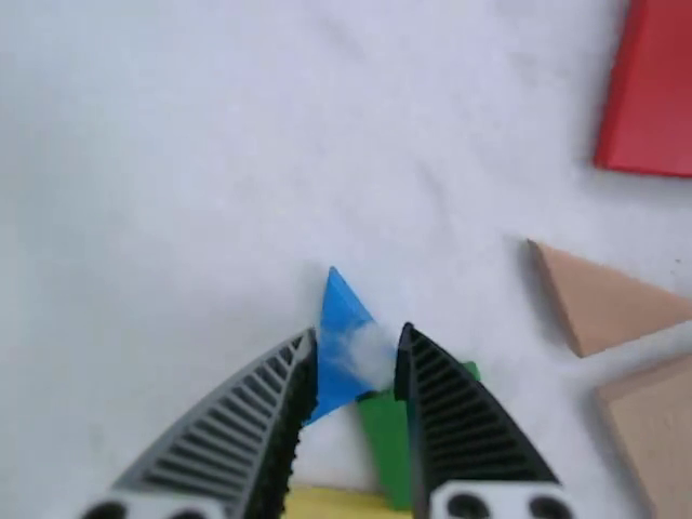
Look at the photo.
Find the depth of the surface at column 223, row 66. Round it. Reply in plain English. The depth is 13 cm.
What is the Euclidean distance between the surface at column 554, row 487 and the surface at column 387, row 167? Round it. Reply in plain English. That's roughly 8 cm.
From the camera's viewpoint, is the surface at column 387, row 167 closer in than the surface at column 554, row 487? No.
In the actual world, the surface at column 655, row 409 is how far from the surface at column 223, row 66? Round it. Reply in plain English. Best guess: 15 cm.
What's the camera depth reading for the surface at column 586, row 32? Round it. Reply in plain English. Maybe 12 cm.
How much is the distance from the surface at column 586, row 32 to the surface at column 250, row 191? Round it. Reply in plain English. Somewhere around 10 cm.
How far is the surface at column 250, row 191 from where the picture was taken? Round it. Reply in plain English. Its depth is about 14 cm.
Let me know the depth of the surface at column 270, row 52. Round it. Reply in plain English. 13 cm, roughly.
